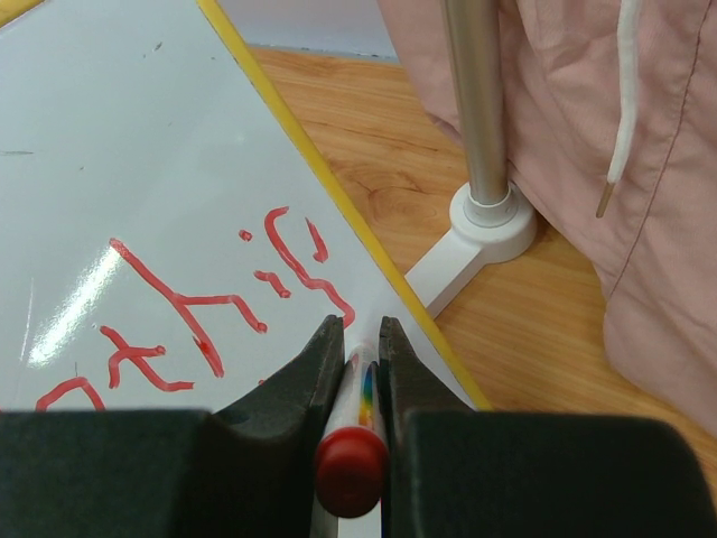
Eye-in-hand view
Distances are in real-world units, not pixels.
how far the spot at pixel (33, 37) from the spot at pixel (427, 250)
Tell me briefly.

roughly 261 mm

how far the spot at pixel (612, 238) from the spot at pixel (471, 57)
Tell me briefly.

roughly 100 mm

how far the spot at pixel (298, 507) from the spot at pixel (552, 40)
Tell me briefly.

roughly 158 mm

how far away is the spot at pixel (612, 238) from the camera in this shot
Tell me briefly.

Approximately 197 mm.

Is the spot at pixel (33, 37) nearer the camera than the spot at pixel (427, 250), or is it the reverse? Tell me briefly.

The spot at pixel (33, 37), it seems.

